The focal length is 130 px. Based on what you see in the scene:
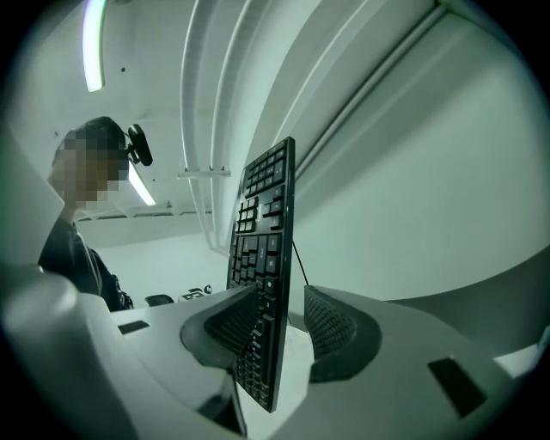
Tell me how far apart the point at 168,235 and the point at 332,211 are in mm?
2743

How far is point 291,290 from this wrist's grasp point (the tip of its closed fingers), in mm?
1038

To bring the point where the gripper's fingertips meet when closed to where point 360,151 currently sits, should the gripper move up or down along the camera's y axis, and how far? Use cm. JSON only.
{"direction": "up", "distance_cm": 36.2}

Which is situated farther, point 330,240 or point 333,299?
point 330,240

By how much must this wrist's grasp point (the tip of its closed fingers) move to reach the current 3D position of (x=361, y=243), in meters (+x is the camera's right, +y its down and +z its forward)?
(0.400, 0.057, 0.420)

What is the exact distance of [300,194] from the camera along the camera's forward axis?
0.879 meters

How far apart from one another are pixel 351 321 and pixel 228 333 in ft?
0.247

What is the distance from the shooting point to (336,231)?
649 millimetres

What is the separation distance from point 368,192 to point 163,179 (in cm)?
268.8

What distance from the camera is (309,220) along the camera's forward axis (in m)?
0.820

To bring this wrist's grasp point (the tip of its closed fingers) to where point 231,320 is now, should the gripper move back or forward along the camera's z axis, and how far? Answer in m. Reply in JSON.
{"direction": "back", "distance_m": 0.035}

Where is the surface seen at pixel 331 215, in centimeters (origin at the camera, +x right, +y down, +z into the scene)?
(30.3, -2.3, 67.1)

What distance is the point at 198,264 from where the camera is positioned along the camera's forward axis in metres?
2.066

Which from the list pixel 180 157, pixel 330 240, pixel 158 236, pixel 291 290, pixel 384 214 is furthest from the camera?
pixel 158 236

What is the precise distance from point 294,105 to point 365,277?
0.877 metres

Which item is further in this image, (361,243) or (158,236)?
(158,236)

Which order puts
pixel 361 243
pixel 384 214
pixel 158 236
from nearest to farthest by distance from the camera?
pixel 384 214 < pixel 361 243 < pixel 158 236

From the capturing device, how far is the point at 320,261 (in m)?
0.752

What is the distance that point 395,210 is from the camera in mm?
393

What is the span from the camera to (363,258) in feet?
1.700

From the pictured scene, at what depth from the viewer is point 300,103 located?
485 millimetres

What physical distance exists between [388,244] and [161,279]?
108.94 inches

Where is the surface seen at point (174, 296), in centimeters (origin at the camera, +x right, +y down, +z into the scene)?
(-160.6, 122.6, 160.1)

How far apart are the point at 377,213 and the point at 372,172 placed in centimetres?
17.6

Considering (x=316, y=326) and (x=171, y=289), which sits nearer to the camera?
(x=316, y=326)

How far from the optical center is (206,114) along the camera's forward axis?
130.4 centimetres

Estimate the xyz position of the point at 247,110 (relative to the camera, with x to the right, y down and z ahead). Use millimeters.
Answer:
(-163, -653, 636)
